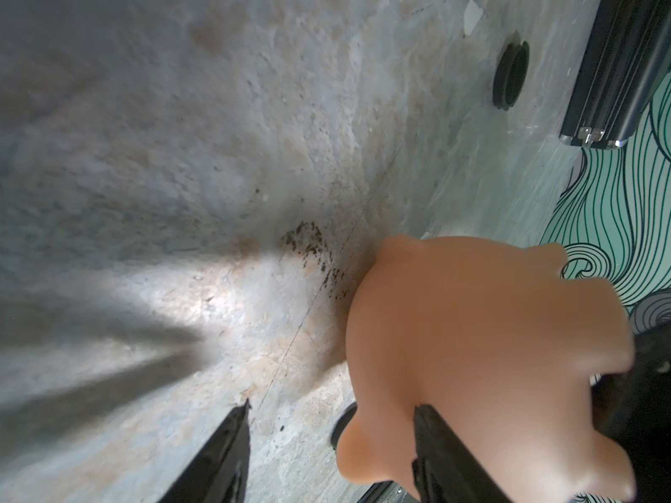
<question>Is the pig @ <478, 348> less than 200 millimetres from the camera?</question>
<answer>Yes</answer>
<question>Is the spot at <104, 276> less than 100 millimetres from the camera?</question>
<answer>Yes</answer>
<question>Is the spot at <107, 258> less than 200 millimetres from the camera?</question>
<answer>Yes</answer>
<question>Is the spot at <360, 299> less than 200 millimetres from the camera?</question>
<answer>Yes</answer>
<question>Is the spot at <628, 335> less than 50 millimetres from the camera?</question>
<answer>No</answer>
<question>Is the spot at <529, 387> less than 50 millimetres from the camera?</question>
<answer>No</answer>
